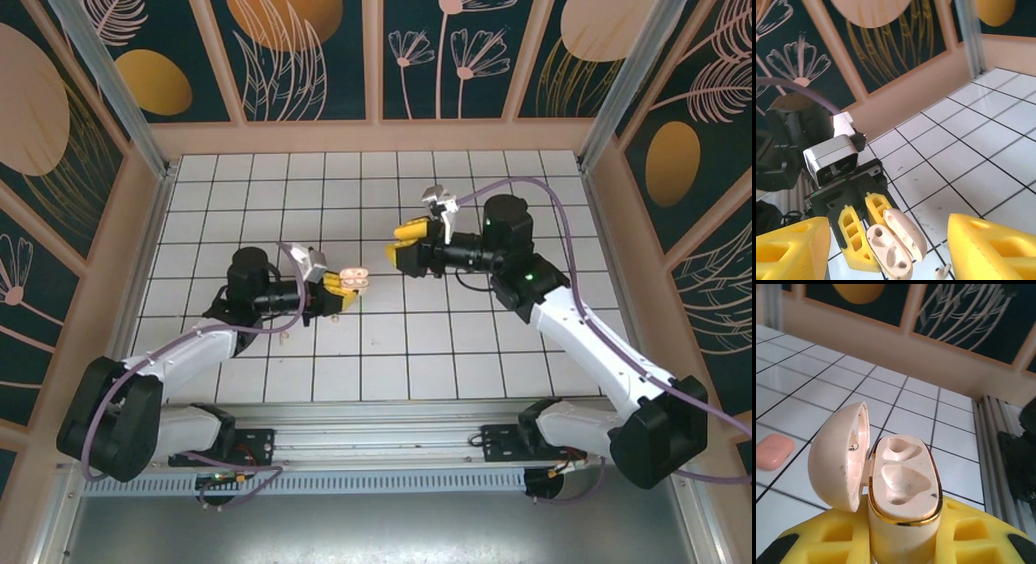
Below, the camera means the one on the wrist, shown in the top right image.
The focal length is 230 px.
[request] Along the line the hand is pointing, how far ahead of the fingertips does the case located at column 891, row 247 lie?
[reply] 2.7 in.
